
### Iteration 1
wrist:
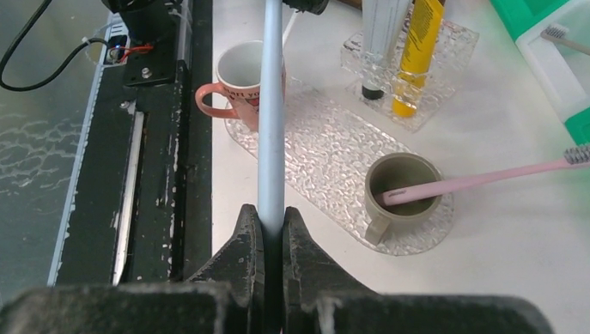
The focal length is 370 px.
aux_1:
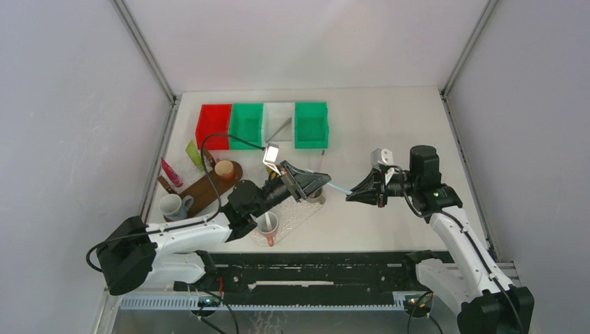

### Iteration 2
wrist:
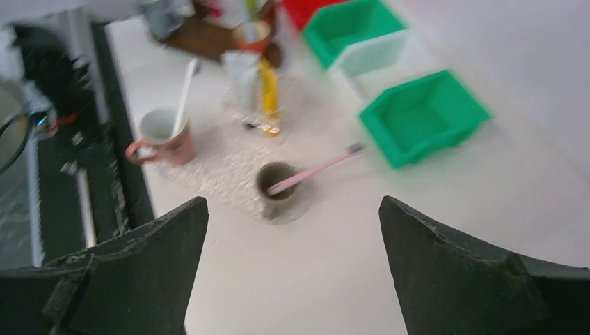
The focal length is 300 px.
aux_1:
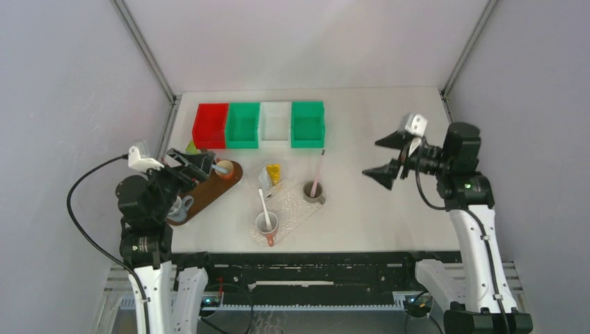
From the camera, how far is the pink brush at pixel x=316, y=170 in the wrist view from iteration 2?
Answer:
16.7 in
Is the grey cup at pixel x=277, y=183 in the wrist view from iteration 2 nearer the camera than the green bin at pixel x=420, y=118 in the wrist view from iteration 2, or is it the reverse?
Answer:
the grey cup
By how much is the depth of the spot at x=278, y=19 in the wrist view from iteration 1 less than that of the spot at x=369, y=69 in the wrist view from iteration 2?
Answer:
19.1 in
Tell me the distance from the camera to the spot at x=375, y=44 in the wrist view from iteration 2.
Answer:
22.1 in
